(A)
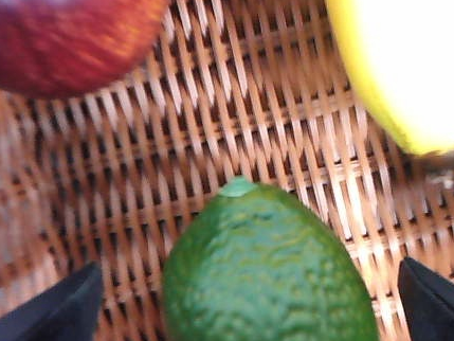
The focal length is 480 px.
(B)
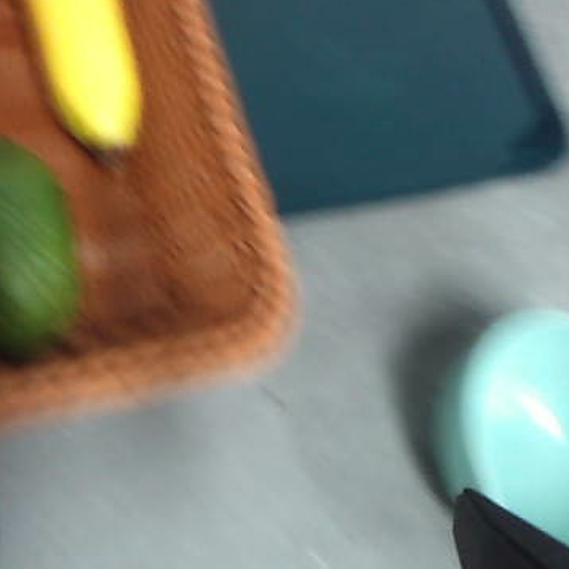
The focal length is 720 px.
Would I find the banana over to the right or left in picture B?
Left.
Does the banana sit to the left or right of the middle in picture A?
Right.
